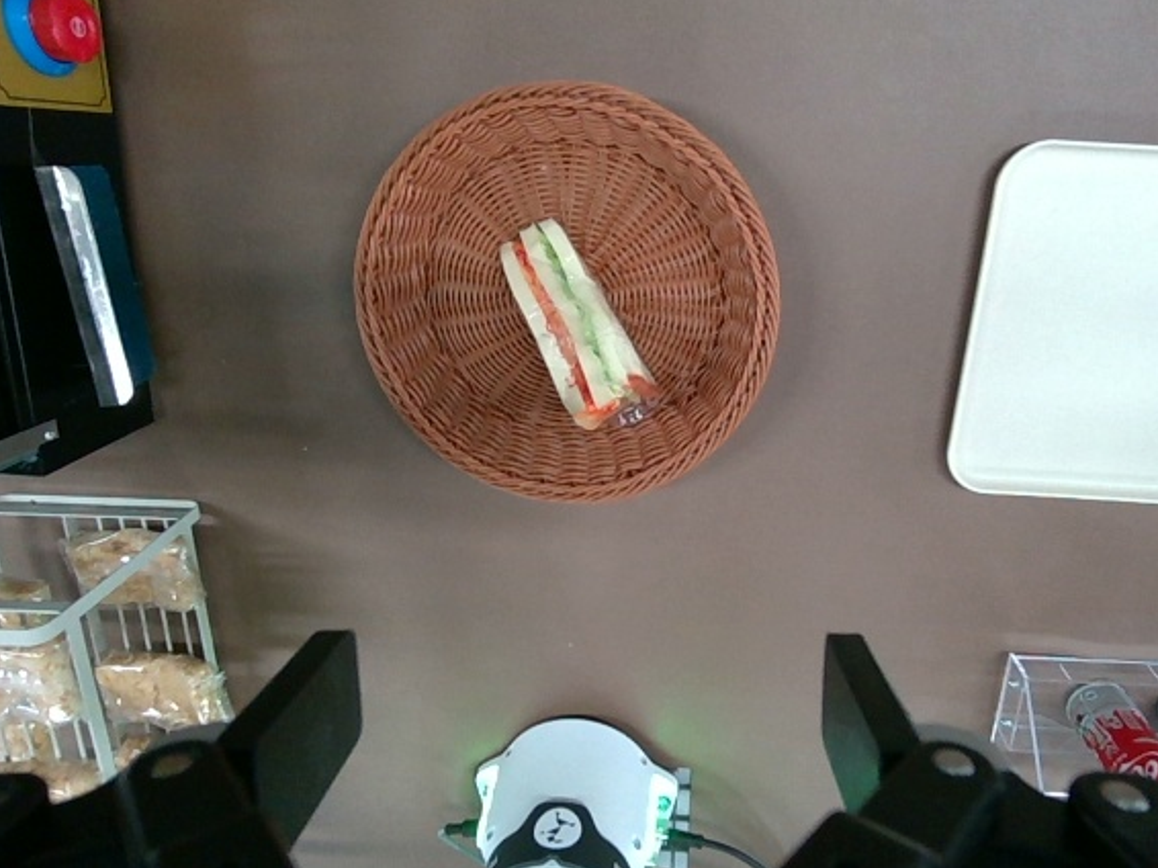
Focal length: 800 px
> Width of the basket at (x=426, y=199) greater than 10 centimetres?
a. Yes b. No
a. Yes
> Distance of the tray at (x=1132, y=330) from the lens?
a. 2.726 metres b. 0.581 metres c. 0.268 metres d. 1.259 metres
b. 0.581 metres
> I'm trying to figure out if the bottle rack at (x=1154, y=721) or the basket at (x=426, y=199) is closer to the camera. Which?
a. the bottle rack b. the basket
b. the basket
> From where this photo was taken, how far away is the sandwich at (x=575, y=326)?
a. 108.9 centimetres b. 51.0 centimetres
b. 51.0 centimetres
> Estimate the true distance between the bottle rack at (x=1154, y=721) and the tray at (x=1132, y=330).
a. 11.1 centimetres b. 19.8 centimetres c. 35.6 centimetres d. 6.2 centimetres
c. 35.6 centimetres
